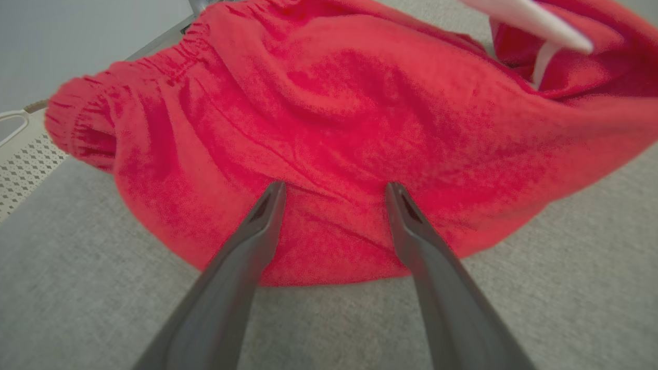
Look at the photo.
Prompt: If I'm looking through this camera, how far away is the point at (327, 169)?
A) 0.059 m B) 0.355 m C) 0.107 m D) 0.195 m
Response: C

Prompt: What distance separates the point at (450, 134) from the camera?
A) 0.054 m B) 0.096 m
Response: B

Prompt: For the log: distance between the point at (327, 169) and the point at (253, 155)?
A) 0.033 m B) 0.051 m
Response: A

Prompt: Length of the straight line joining the point at (320, 337) and the point at (498, 109)?
A) 0.056 m B) 0.103 m
Response: B

Prompt: Is the camera more than 0.27 m away from the point at (128, 213)?
A) No B) Yes
Response: A

